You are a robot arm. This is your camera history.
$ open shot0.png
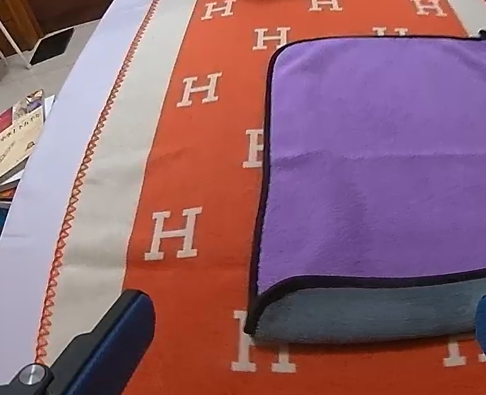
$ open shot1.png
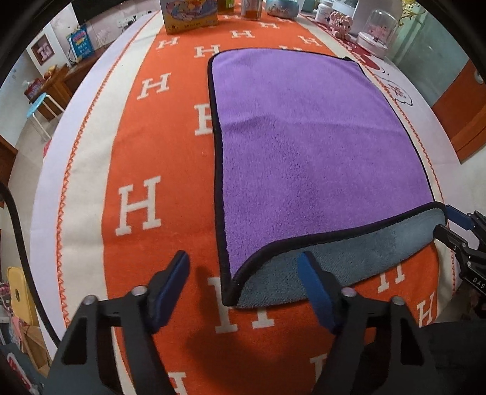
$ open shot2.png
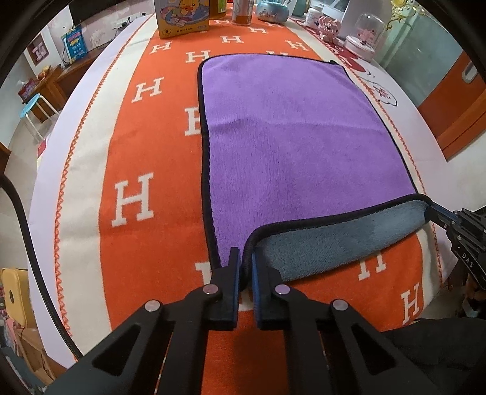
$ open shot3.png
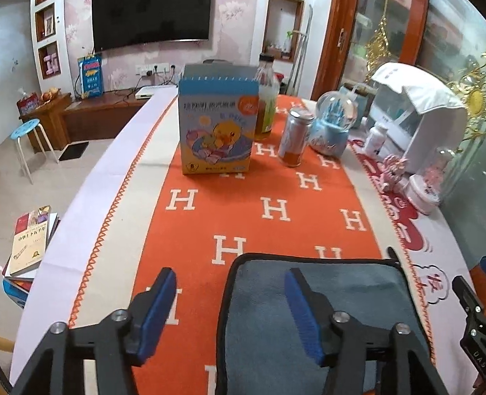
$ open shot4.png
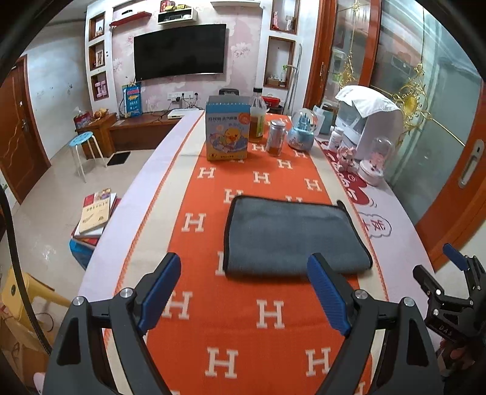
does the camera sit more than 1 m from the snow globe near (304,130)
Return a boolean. false
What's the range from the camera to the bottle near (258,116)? 0.593 m
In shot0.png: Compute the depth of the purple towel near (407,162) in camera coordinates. 0.317 m
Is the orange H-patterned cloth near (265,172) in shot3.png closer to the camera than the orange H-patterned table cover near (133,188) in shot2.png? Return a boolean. false
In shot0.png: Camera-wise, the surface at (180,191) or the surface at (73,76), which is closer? the surface at (180,191)
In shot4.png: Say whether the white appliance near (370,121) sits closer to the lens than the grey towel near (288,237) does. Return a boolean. false
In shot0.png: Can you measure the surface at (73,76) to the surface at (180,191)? 0.283 m
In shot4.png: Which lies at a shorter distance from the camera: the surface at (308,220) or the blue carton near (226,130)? the surface at (308,220)
